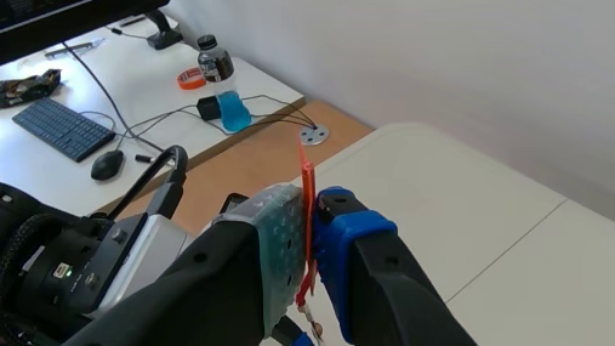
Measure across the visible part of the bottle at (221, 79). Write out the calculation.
Actual size ≈ 22.3 cm
Opposite edges: (205, 37), (241, 129)
Size in pixels = √((241 - 205)² + (129 - 37)²) = 99 px
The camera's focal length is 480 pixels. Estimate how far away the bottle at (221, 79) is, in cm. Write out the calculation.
Depth = focal length · actual size / size in pixels = 480 · 22.3 / 99 = 108.1 cm
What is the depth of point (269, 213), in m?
0.110
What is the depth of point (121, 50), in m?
1.592
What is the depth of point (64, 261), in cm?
24.1
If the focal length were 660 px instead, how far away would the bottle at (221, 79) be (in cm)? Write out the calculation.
Depth = focal length · actual size / size in pixels = 660 · 22.3 / 99 = 148.7 cm
